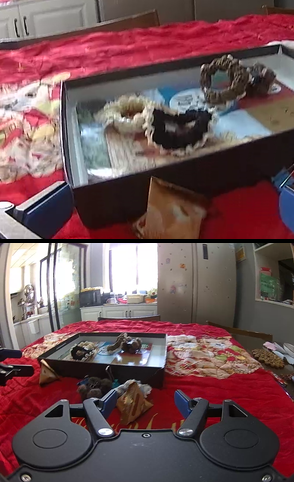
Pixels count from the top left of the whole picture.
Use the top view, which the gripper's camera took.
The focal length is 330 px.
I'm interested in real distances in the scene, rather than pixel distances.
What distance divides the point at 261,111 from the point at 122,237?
0.701 ft

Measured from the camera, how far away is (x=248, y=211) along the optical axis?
0.23m

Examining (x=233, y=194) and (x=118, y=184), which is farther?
(x=233, y=194)

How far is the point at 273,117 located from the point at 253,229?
0.16m

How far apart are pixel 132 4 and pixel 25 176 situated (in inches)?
52.48

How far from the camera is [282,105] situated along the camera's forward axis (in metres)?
0.35

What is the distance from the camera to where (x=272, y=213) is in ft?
0.72

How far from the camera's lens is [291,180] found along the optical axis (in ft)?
0.78

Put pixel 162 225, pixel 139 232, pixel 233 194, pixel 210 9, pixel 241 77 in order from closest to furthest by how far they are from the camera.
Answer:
pixel 162 225 → pixel 139 232 → pixel 233 194 → pixel 241 77 → pixel 210 9

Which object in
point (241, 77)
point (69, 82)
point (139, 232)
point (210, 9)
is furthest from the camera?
point (210, 9)

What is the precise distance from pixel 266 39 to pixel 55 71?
409 mm

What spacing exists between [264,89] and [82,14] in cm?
161.2

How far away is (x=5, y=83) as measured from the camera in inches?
20.44

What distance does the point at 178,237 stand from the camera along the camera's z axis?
0.636 feet

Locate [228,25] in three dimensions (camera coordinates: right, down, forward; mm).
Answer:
(186, -218, 716)

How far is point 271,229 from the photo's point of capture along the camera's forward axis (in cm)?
20.6

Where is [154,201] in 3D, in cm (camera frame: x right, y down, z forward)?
(0.4, 5.1, 20.1)

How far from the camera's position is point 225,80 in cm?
42.6

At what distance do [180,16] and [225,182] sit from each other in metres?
1.42

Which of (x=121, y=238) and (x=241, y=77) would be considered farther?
(x=241, y=77)

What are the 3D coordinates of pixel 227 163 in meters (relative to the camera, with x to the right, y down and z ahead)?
(0.058, 0.033, 0.234)

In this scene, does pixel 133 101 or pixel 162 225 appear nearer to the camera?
pixel 162 225

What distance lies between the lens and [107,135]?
336 millimetres
